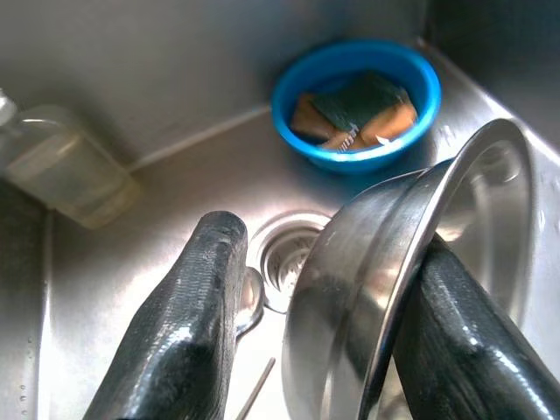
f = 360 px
Which is nearer to us in this shot, the spot at pixel column 336, row 140 or the spot at pixel column 240, row 124? -> The spot at pixel column 336, row 140, it seems.
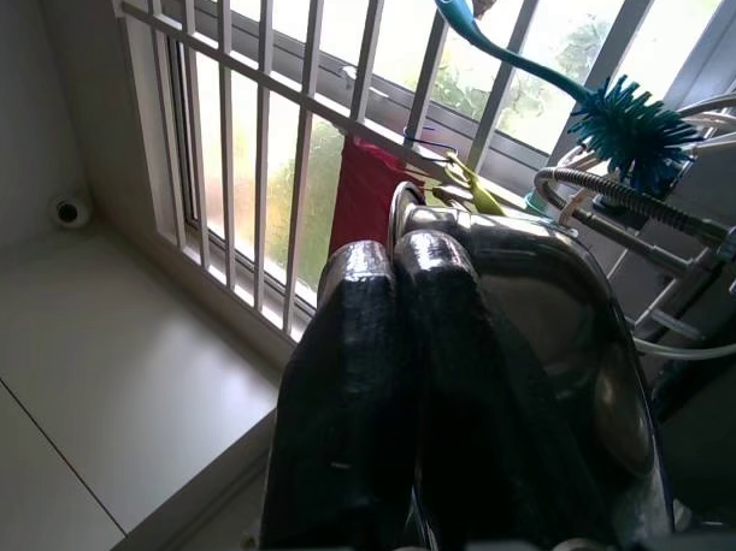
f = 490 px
Which is nearer to us in this shot, the spot at pixel column 239, row 40 or the spot at pixel column 516, row 199? -> The spot at pixel column 516, row 199, it seems.
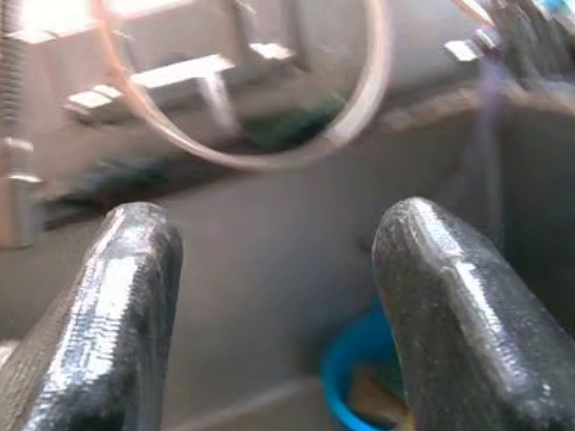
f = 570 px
Which is nearer to us in this shot, the spot at pixel column 13, row 171 or the spot at pixel column 563, row 426? -> The spot at pixel column 563, row 426, it seems.
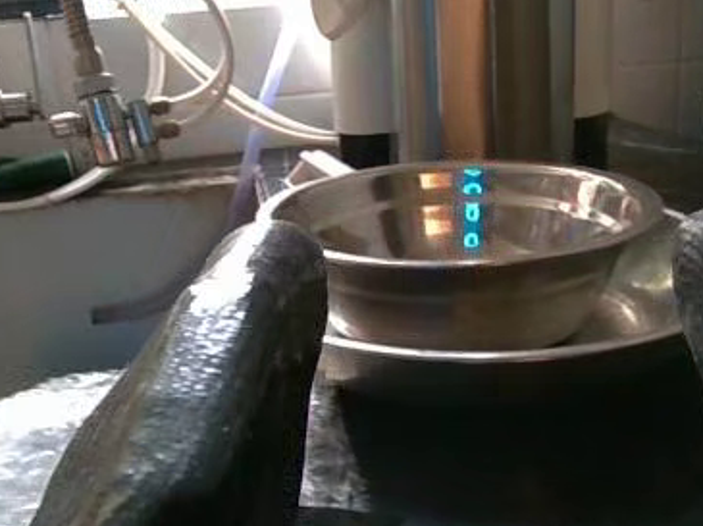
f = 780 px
Which is nearer to us in this shot, the spot at pixel column 83, row 99 or the spot at pixel column 251, row 463? -> The spot at pixel column 251, row 463, it seems.
